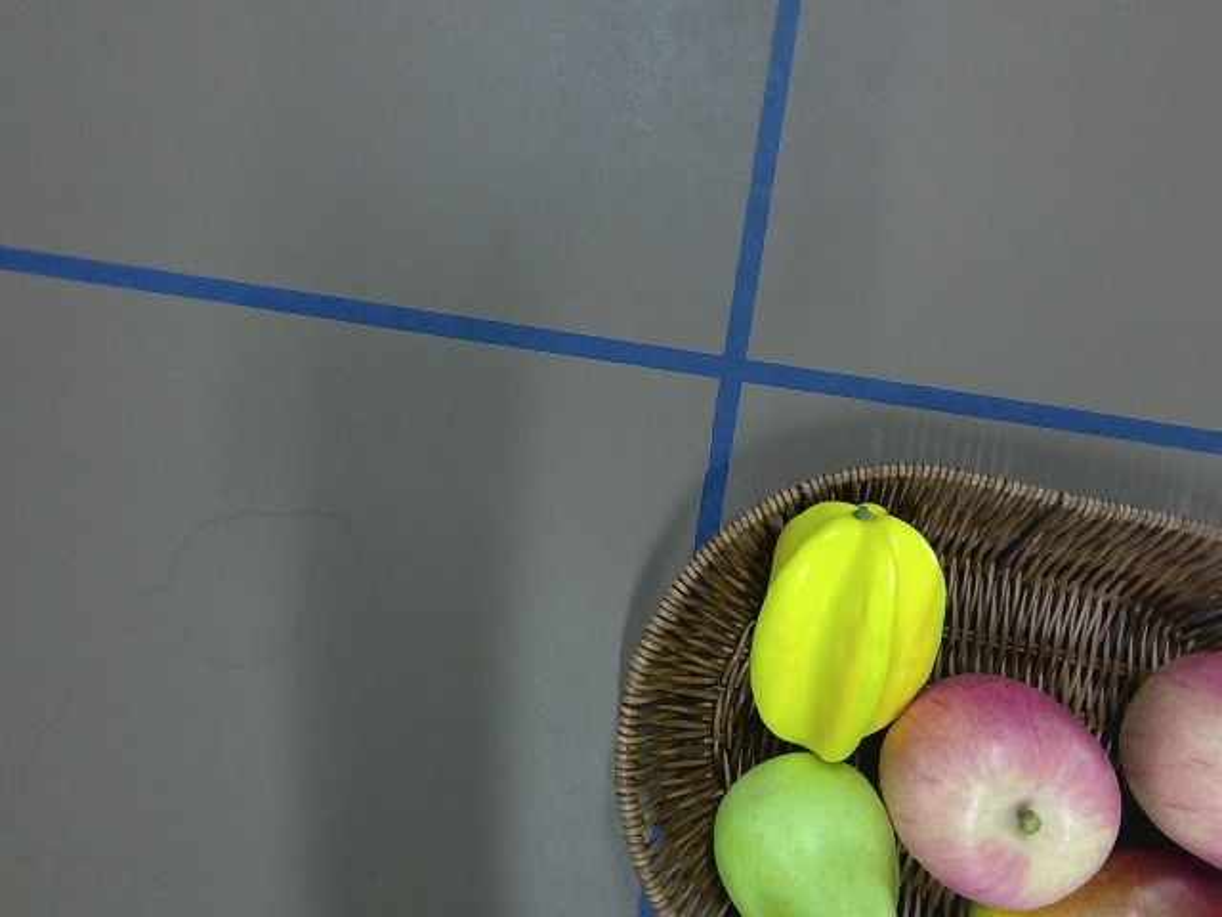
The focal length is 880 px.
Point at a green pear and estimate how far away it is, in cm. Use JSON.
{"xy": [802, 849], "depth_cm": 32.8}
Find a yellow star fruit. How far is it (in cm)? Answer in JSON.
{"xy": [848, 619], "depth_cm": 31.6}
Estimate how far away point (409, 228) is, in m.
0.388
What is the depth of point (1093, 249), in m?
0.391
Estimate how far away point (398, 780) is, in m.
0.388
